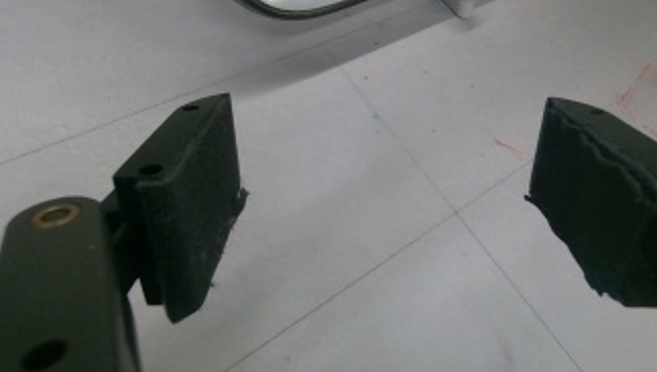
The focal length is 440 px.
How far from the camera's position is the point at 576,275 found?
0.521 feet

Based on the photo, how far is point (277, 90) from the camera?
0.570ft

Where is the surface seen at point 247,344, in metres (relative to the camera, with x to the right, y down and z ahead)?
(-0.023, 0.046, 0.131)

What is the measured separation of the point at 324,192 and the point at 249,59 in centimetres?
6.5

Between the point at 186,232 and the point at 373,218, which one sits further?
the point at 373,218

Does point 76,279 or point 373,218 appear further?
point 373,218

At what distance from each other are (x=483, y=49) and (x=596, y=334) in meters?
0.130

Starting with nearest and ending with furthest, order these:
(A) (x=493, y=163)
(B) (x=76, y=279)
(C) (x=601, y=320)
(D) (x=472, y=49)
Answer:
(B) (x=76, y=279), (C) (x=601, y=320), (A) (x=493, y=163), (D) (x=472, y=49)

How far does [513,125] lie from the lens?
0.186 m

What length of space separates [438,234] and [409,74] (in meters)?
0.073

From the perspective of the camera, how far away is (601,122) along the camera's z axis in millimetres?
85

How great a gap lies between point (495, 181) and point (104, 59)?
0.157 metres

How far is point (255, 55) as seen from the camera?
0.180 m

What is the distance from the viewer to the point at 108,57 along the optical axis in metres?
0.169

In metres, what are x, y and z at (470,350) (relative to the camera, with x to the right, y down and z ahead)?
(0.046, 0.053, 0.141)

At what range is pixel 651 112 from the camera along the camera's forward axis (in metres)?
0.204

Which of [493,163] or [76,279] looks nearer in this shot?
[76,279]

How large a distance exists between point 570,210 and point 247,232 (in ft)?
0.317

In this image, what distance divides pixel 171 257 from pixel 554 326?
0.429 ft

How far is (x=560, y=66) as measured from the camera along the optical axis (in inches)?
8.14

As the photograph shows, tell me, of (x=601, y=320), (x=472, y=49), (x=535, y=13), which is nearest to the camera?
(x=601, y=320)

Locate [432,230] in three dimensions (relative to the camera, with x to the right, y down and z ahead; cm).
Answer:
(3.8, 1.6, 15.8)

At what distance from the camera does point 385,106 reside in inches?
7.03
